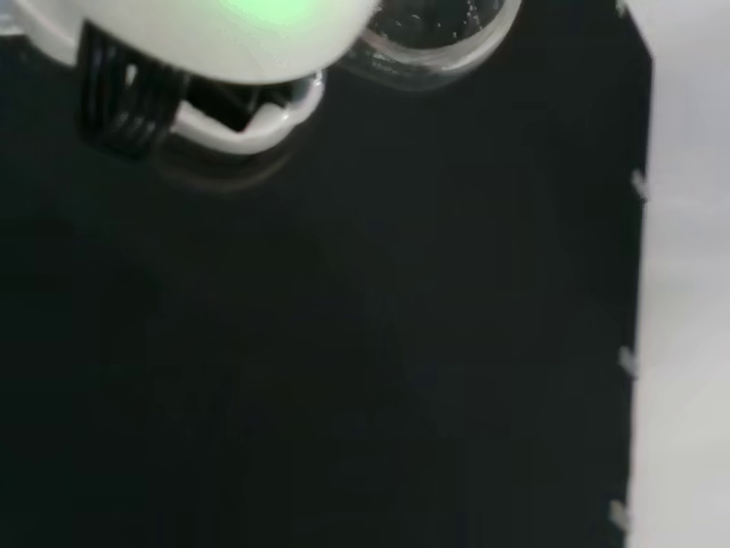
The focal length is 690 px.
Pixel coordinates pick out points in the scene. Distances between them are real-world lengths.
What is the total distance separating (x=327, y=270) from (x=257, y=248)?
5.6 cm

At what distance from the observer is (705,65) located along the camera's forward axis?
2.999 feet

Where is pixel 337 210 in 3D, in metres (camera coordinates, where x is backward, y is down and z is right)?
(-0.445, -0.041, -0.020)

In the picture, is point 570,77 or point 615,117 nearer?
point 570,77

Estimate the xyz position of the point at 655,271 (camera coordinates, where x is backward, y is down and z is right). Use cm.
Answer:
(-81.8, -0.5, 33.4)

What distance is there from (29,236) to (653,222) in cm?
74.3

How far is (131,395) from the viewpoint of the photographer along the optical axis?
320 mm

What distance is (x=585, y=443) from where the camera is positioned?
65.2 centimetres

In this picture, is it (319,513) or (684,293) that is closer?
(319,513)

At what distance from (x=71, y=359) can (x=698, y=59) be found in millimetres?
899

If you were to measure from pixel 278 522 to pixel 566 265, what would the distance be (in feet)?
1.381

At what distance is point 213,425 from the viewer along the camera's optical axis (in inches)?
13.79

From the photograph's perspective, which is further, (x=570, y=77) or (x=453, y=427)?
(x=570, y=77)

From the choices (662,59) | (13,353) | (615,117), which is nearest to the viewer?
(13,353)

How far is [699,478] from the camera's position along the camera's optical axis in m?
0.674

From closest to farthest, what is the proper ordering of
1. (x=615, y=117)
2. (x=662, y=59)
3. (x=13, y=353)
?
(x=13, y=353), (x=615, y=117), (x=662, y=59)

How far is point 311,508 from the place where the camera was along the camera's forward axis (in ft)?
1.276

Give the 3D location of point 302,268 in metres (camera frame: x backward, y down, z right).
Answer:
(-0.414, -0.004, -0.039)

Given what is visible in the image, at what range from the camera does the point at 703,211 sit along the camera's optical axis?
813mm

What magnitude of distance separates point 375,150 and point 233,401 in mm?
211

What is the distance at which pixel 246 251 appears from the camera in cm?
38.4

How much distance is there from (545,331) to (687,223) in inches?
12.00

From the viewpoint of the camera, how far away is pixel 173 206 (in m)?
0.354
